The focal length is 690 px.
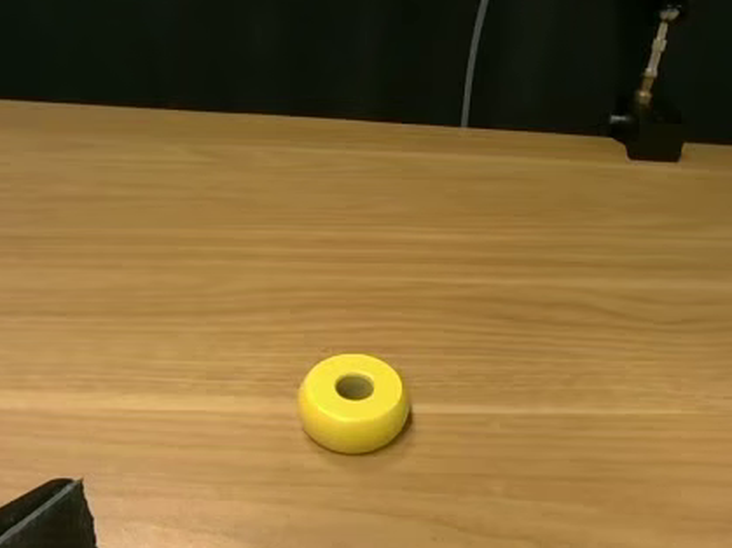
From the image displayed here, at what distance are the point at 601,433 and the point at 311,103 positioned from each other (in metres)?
0.464

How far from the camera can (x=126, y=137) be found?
54.7cm

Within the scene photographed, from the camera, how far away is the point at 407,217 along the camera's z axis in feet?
1.529

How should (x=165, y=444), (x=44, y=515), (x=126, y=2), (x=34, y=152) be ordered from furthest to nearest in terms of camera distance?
(x=126, y=2) > (x=34, y=152) > (x=165, y=444) > (x=44, y=515)

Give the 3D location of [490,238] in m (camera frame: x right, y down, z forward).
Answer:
(0.083, -0.024, 0.450)

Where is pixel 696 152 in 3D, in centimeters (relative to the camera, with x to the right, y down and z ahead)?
(29.8, -11.0, 60.0)

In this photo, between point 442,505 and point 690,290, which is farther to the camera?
point 690,290

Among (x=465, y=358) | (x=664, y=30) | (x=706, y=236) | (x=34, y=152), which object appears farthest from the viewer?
(x=664, y=30)

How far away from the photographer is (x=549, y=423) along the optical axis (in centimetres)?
31.0

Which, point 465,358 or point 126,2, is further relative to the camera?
point 126,2

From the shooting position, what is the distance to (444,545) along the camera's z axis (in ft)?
0.834

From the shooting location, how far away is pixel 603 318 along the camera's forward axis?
1.253 feet

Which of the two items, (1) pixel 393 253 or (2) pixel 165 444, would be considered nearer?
(2) pixel 165 444

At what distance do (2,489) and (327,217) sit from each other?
254 millimetres

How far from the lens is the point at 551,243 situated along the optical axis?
44.8cm

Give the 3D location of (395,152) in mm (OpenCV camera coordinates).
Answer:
(25, -98, 556)

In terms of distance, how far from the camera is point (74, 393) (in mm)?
311

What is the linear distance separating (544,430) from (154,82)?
51.8 centimetres

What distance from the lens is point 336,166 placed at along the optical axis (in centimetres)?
52.6

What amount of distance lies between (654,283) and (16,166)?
1.442 feet

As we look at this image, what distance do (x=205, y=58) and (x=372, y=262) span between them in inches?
13.39

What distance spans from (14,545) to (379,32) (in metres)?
0.620

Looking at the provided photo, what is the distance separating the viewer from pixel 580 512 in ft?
0.882
